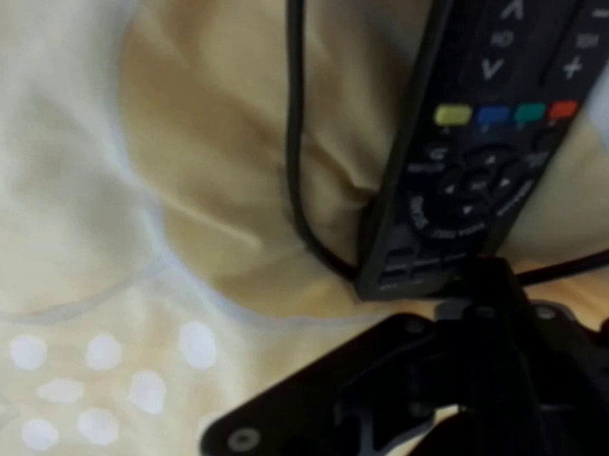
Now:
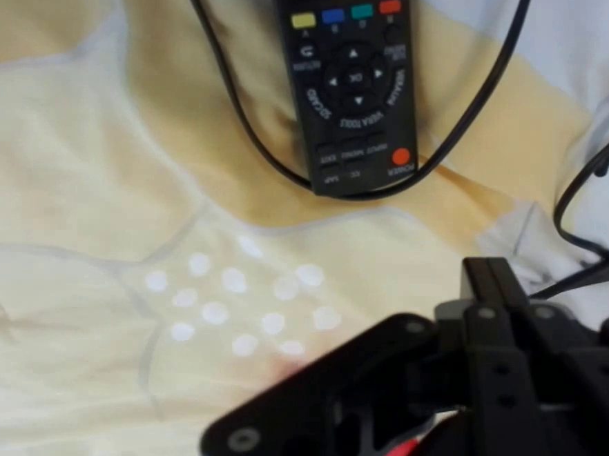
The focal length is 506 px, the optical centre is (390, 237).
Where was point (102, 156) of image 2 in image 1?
[15, 138]
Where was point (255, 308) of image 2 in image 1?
[161, 442]
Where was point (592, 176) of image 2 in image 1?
out of view
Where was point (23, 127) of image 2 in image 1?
out of view
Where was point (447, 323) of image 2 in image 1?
on the gripper
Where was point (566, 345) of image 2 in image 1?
on the gripper
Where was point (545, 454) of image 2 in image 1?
on the gripper
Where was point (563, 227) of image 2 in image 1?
out of view
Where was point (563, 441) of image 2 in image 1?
on the gripper
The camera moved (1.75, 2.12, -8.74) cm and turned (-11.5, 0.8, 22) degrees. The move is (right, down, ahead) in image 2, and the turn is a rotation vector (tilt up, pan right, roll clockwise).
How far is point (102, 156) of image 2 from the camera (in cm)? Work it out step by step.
In image 1: (15, 138)
Lens distortion: small
Without the rotation = (15, 138) rotated by (11.5, -0.8, -22) degrees = (-38, 188)
Parallax in x = -38 - 102 = -140 px
Pixels from centre = -38 - 390 = -428 px
Depth = (focal length · move right - pixels from centre · move ahead) / parallax = (506 · 1.75 - (-428) · (-8.74)) / (-140) = (885.5 - 3740.72) / (-140) = -2855.22 / (-140) = 20.4 cm
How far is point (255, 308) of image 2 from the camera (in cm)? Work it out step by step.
In image 1: (161, 442)
Lens distortion: small
Without the rotation = (161, 442) rotated by (11.5, -0.8, -22) degrees = (238, 400)
Parallax in y = 400 - 308 = 92 px
Pixels from centre = 400 - 237 = 163 px
Depth = (focal length · move down - pixels from centre · move ahead) / parallax = (506 · 2.12 - 163 · (-8.74)) / 92 = (1072.72 - (-1424.62)) / 92 = 2497.34 / 92 = 27.1 cm
